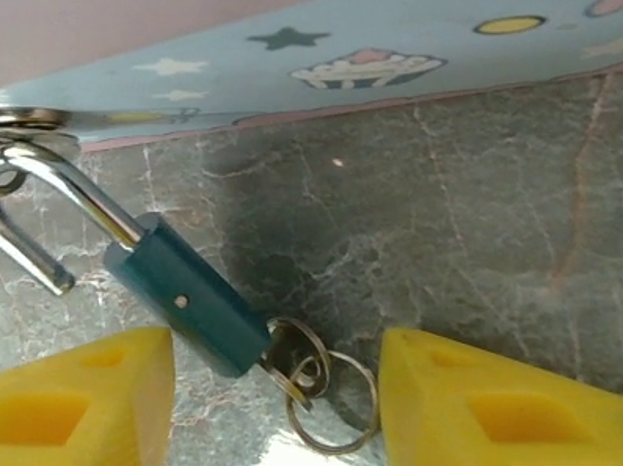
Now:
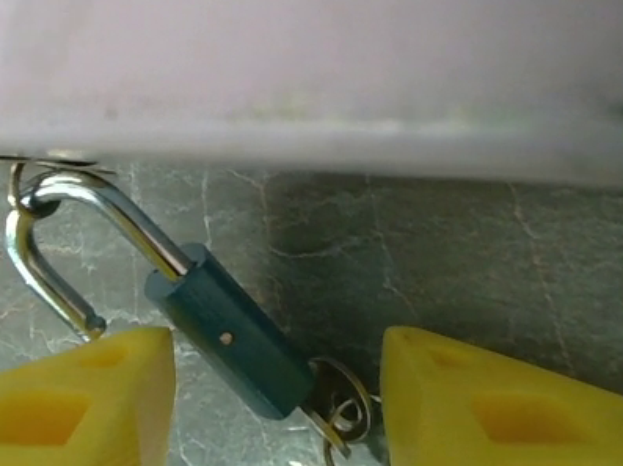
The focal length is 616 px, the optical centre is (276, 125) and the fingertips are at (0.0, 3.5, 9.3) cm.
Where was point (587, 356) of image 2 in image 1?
[477, 236]
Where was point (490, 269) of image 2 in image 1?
[394, 167]
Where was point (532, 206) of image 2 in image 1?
[429, 106]
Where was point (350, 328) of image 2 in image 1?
[274, 236]
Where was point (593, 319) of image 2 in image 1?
[481, 202]
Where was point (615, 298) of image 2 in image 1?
[500, 181]
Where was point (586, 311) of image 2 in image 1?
[475, 196]
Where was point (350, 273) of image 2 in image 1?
[274, 186]
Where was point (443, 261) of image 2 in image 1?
[353, 165]
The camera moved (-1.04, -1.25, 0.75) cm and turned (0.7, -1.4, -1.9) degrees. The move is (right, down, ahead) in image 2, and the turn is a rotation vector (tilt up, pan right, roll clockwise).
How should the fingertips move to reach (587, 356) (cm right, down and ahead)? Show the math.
In image 1: (477, 236)
Lens distortion: small
With the camera's turn undone = (477, 236) rotated by (-0.7, 1.4, 1.9) degrees = (490, 252)
Parallax in y = 252 - 356 = -104 px
Pixels from centre = 252 - 125 = 127 px
Depth = (focal length × move down - pixels from centre × move ahead) / parallax = (616 × (-1.25) - 127 × 0.75) / (-104) = (-770 - 95.25) / (-104) = -865.25 / (-104) = 8.3 cm
Right of the camera = (x - centre x) × depth / focal length = (587 - 276) × 8.3 / 616 = 4.2 cm
Down from the camera = (y - centre y) × depth / focal length = (356 - 125) × 8.3 / 616 = 3.1 cm
From the fingertips = (right, down, depth) - fingertips = (4.2, 3.1, 8.3) - (0.0, 3.5, 9.3) = (4.2, -0.4, -1.0) cm
Would closing now pinch that exact spot? maybe
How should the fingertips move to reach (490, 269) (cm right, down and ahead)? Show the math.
In image 1: (394, 167)
Lens distortion: small
With the camera's turn undone = (394, 167) rotated by (-0.7, 1.4, 1.9) degrees = (408, 179)
Parallax in y = 179 - 269 = -90 px
Pixels from centre = 179 - 125 = 54 px
Depth = (focal length × move down - pixels from centre × move ahead) / parallax = (616 × (-1.25) - 54 × 0.75) / (-90) = (-770 - 40.5) / (-90) = -810.5 / (-90) = 9.0 cm
Right of the camera = (x - centre x) × depth / focal length = (490 - 276) × 9.0 / 616 = 3.1 cm
Down from the camera = (y - centre y) × depth / focal length = (269 - 125) × 9.0 / 616 = 2.1 cm
From the fingertips = (right, down, depth) - fingertips = (3.1, 2.1, 9.0) - (0.0, 3.5, 9.3) = (3.1, -1.4, -0.3) cm
Would closing now pinch that exact spot? maybe
